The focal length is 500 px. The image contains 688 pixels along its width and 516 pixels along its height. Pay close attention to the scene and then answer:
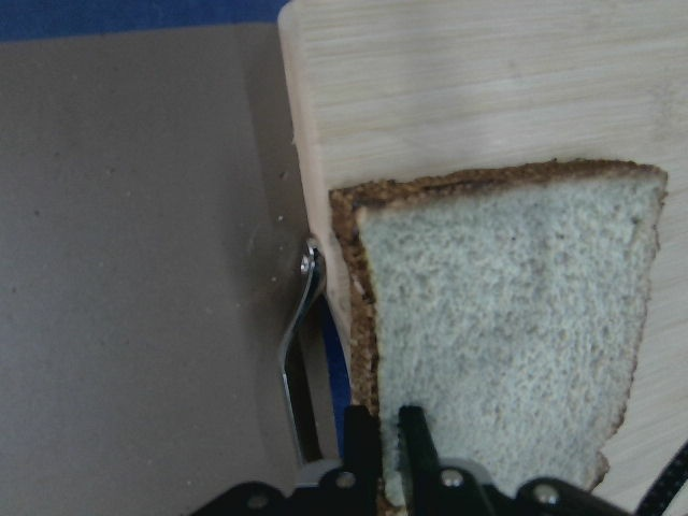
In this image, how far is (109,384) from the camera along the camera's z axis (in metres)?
0.145

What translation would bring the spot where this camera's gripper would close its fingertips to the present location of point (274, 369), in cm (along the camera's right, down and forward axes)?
(-3.5, -2.2, 0.2)

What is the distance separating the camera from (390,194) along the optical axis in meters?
0.131

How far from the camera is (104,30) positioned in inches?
4.77

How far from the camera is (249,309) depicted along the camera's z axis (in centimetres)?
15.3

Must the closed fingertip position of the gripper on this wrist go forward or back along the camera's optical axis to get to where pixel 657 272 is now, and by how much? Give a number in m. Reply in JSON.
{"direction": "forward", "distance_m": 0.027}

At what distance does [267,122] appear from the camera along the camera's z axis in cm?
14.0

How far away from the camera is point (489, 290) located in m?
0.143

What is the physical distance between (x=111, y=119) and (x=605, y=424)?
18.5 centimetres

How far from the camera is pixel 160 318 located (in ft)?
0.476

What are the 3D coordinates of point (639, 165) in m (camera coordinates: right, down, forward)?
(0.093, -0.030, 0.159)

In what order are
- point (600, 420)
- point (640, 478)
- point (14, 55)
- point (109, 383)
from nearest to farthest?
1. point (14, 55)
2. point (109, 383)
3. point (600, 420)
4. point (640, 478)

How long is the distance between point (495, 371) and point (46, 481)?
0.452 feet

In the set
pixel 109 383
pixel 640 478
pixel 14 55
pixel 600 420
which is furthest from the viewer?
pixel 640 478

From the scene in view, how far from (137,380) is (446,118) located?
0.388 ft

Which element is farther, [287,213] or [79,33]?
[287,213]

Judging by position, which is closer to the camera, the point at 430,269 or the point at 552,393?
the point at 430,269

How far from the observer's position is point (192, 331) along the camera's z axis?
149 millimetres

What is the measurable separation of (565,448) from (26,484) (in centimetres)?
17.2

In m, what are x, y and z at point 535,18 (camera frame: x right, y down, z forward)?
(0.054, -0.068, 0.143)

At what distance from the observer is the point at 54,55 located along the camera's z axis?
11.9cm

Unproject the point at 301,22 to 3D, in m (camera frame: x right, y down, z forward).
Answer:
(-0.011, -0.059, 0.126)

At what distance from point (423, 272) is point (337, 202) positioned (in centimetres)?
3.0

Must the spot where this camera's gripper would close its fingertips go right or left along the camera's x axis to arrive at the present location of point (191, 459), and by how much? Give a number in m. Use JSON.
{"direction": "left", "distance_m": 0.061}

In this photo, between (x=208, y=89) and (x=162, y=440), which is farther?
(x=162, y=440)

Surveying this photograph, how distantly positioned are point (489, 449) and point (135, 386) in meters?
0.111

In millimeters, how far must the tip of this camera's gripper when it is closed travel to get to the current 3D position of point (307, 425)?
27
